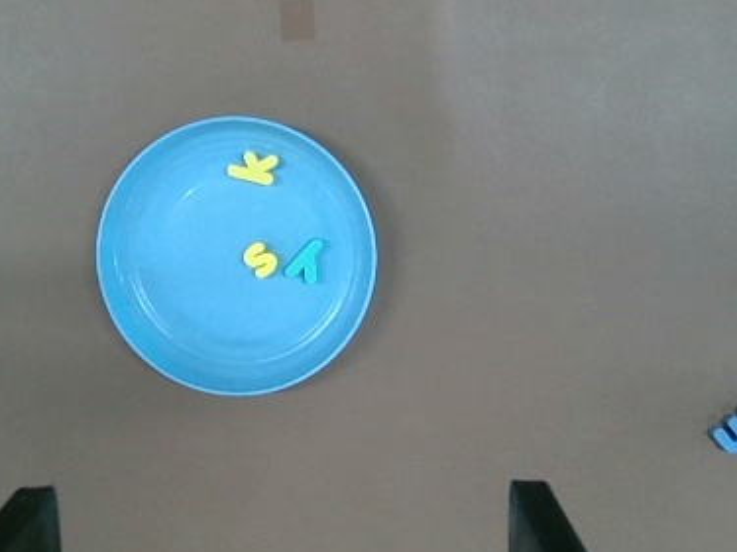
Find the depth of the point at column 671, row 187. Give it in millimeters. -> Seen from the camera, the point at column 671, row 187 lies at a depth of 554 millimetres.
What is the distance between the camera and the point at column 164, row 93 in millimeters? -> The point at column 164, row 93 appears at a camera distance of 538 millimetres.
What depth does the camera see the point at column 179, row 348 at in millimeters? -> The point at column 179, row 348 has a depth from the camera of 558 millimetres.
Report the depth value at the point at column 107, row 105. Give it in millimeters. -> Seen from the camera, the point at column 107, row 105 lies at a depth of 539 millimetres.
